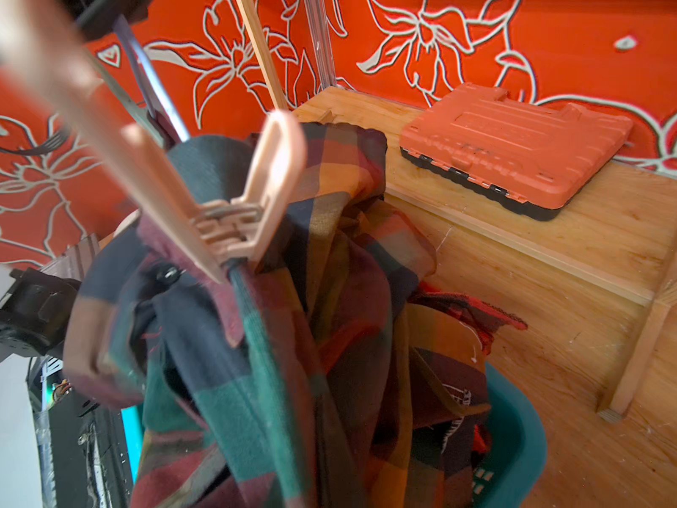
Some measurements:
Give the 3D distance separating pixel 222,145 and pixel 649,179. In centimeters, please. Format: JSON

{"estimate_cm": 58.2}

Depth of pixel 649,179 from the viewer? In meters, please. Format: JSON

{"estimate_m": 0.431}

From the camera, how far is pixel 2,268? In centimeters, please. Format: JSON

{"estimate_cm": 31.2}

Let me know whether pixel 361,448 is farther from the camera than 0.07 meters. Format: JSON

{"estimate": true}

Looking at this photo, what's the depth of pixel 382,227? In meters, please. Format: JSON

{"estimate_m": 0.282}

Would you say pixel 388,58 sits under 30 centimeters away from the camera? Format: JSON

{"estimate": false}

